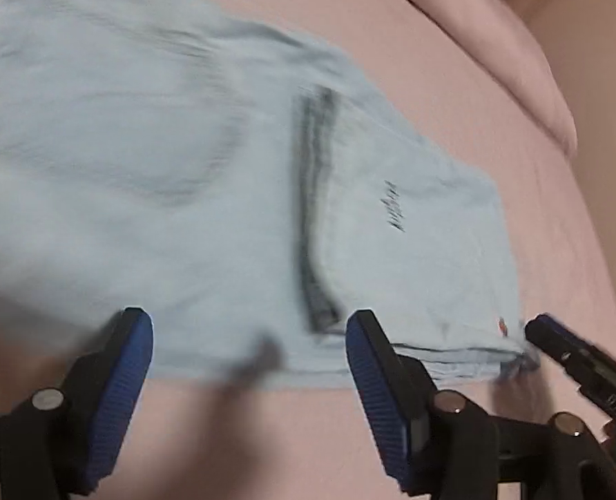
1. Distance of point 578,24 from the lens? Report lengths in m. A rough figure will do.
1.22 metres
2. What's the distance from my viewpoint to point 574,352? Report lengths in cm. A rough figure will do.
24 centimetres
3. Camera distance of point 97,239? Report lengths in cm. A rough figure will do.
14 centimetres
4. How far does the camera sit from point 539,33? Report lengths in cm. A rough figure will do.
137 centimetres
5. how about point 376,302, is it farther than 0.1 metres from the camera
Yes
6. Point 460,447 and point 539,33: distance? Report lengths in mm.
1823 millimetres
